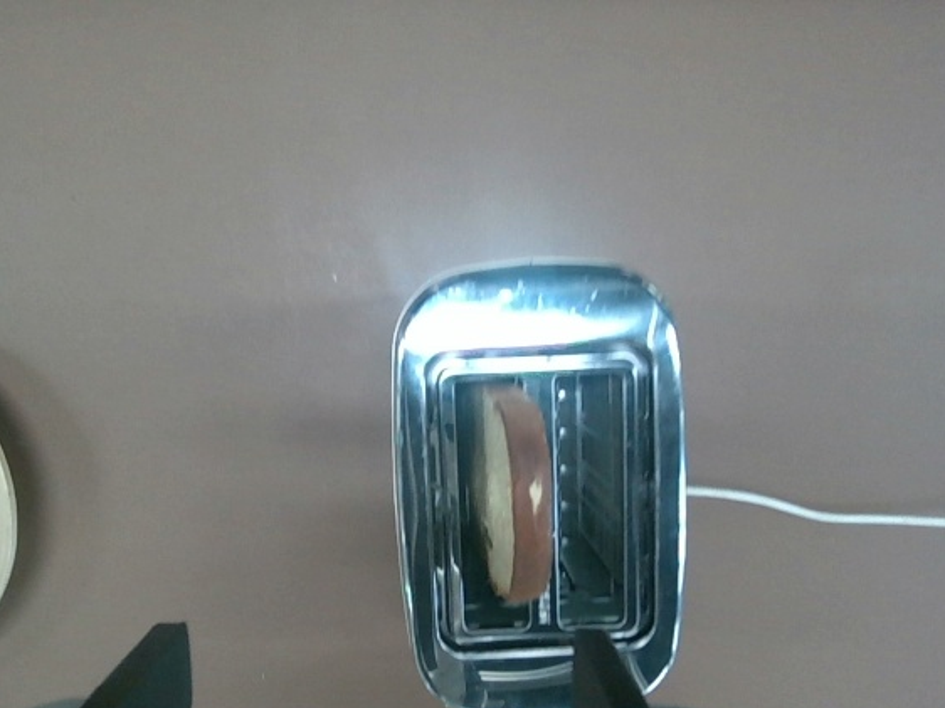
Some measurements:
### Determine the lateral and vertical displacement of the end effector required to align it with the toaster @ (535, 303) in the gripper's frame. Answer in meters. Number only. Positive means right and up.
[0.065, 0.092]

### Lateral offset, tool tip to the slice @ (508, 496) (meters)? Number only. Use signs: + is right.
0.047

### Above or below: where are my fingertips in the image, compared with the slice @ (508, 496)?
below

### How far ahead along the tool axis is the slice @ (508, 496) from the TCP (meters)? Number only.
0.136

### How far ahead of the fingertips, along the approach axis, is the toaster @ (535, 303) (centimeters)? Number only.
17.9

